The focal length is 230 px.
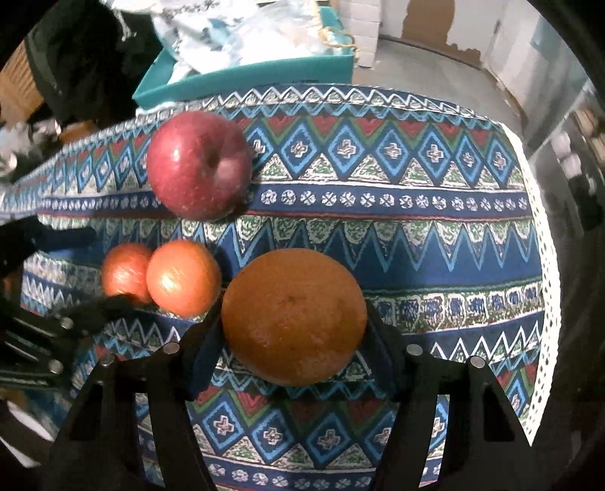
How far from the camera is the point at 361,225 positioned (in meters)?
0.152

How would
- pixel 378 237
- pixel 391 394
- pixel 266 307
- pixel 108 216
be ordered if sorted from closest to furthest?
pixel 391 394, pixel 266 307, pixel 378 237, pixel 108 216

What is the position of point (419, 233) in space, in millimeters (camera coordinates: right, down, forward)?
(87, -7, 143)

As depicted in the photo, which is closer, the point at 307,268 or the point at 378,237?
the point at 307,268

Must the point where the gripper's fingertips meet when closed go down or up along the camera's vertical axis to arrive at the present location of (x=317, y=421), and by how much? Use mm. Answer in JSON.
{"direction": "down", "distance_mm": 74}

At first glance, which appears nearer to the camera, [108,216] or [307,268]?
[307,268]

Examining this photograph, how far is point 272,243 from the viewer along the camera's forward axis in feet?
0.510

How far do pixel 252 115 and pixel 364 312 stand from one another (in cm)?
16.8

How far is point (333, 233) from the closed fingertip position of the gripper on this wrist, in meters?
0.056

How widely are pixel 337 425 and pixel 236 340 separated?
9.2 centimetres

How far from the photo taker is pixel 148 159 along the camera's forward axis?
0.378 feet

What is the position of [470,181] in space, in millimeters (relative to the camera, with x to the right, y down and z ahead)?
(142, -51, 141)

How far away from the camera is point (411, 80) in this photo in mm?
712

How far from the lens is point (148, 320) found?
0.481 ft

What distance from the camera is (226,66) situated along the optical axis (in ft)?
0.937

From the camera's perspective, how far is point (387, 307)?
0.134 meters

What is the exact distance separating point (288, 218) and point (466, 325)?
0.143m

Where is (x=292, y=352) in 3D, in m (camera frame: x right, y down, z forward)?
(0.000, 0.042, 0.084)

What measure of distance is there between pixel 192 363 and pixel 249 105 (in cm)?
18.9

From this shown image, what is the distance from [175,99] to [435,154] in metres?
0.355

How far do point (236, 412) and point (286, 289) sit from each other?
4.08 inches

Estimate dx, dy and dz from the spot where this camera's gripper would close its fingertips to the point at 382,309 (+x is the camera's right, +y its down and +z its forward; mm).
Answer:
(55, 4, 5)

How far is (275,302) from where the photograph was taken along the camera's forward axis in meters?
0.088

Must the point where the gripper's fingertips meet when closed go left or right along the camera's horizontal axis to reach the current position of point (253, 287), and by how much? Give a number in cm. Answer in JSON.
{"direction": "left", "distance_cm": 1.7}

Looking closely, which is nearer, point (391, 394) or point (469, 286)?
point (391, 394)

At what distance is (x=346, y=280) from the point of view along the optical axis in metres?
0.097

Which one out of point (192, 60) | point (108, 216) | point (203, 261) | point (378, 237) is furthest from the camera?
point (192, 60)
